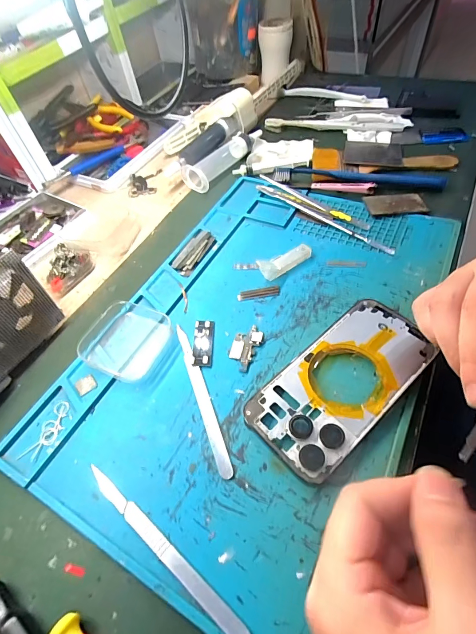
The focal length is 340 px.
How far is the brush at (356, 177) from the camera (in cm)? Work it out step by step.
Edge pixels: (273, 172), (447, 183)
True size across the view ~ 19.8 cm
Size in the image = sqrt((447 - 273)**2 + (183 - 172)**2) = 174 px
Depth = focal length * true size / size in the image = 340 * 19.8 / 174 = 38.7 cm
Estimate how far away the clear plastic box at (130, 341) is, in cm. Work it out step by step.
Edge pixels: (145, 305), (106, 374)
True size across the view ~ 6.6 cm
Size in the image = sqrt((145 - 106)**2 + (374 - 305)**2) = 79 px
Depth = focal length * true size / size in the image = 340 * 6.6 / 79 = 28.4 cm
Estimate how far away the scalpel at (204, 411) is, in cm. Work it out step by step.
Edge pixels: (180, 327), (229, 480)
True size across the view ~ 12.1 cm
Size in the image = sqrt((229 - 180)**2 + (480 - 327)**2) = 161 px
Depth = focal length * true size / size in the image = 340 * 12.1 / 161 = 25.6 cm
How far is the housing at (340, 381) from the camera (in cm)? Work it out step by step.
Edge pixels: (275, 453), (409, 321)
True size across the view ~ 13.6 cm
Size in the image = sqrt((409 - 275)**2 + (453 - 321)**2) = 188 px
Depth = focal length * true size / size in the image = 340 * 13.6 / 188 = 24.6 cm
